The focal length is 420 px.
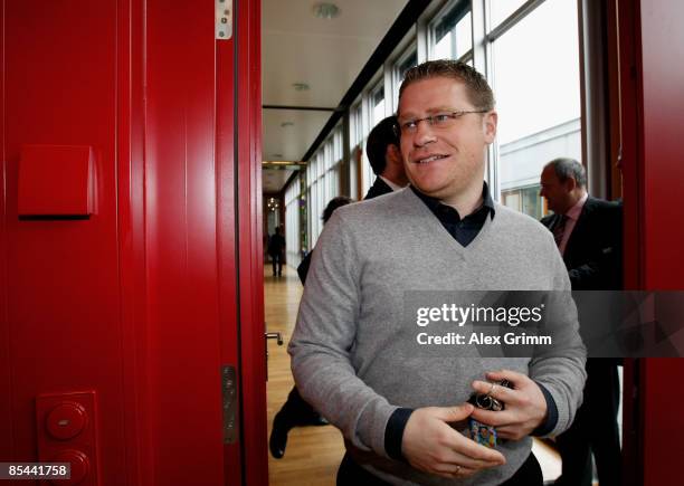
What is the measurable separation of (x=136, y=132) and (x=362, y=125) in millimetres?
6594

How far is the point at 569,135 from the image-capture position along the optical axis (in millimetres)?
2506

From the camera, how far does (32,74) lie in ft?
2.27

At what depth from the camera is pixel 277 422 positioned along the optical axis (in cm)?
249

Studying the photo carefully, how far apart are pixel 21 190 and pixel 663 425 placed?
1578 mm

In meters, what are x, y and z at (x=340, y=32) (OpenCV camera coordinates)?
(-0.02, -2.49, 4.93)

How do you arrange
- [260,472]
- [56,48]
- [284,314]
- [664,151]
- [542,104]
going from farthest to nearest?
1. [284,314]
2. [542,104]
3. [664,151]
4. [260,472]
5. [56,48]

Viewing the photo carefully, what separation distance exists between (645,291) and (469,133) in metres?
0.66

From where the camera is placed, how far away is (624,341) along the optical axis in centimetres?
117

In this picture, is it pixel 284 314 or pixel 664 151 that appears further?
pixel 284 314

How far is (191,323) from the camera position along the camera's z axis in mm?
826

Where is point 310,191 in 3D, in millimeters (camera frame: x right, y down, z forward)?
(-988, -1595, 12930)

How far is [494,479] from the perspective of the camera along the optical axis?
36.5 inches

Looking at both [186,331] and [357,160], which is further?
[357,160]

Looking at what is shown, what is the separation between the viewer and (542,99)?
278 cm

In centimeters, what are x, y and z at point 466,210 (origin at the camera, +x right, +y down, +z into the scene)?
(33, -8, 109)

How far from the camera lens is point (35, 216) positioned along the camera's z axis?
0.68m

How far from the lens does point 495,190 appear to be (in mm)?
3328

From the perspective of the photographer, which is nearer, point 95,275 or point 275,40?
point 95,275

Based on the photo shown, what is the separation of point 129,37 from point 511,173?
9.69 ft

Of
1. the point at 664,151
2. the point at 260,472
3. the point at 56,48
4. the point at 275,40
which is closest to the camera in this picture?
the point at 56,48

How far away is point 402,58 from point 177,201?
5.04m

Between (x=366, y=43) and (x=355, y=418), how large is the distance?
5259mm
